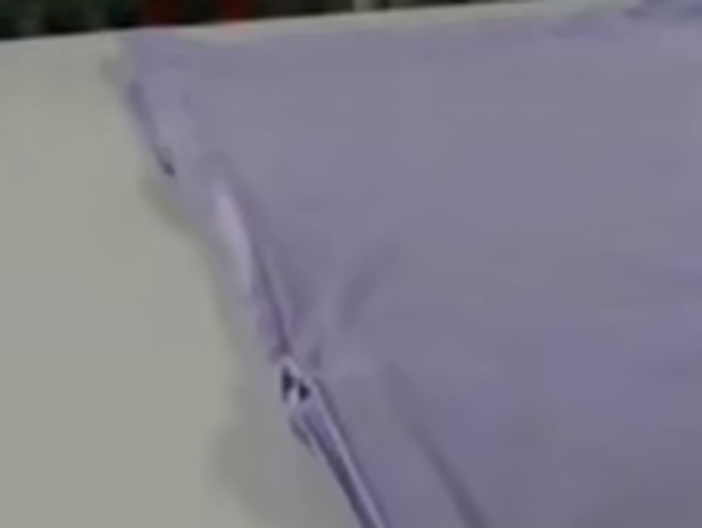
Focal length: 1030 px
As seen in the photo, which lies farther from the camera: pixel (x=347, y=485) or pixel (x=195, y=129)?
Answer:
Pixel (x=195, y=129) is farther.
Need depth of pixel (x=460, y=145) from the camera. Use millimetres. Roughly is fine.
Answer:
450 mm.
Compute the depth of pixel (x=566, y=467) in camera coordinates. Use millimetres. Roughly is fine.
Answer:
The camera is 267 mm from pixel (x=566, y=467).
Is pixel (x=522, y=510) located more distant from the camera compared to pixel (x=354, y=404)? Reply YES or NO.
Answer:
NO.
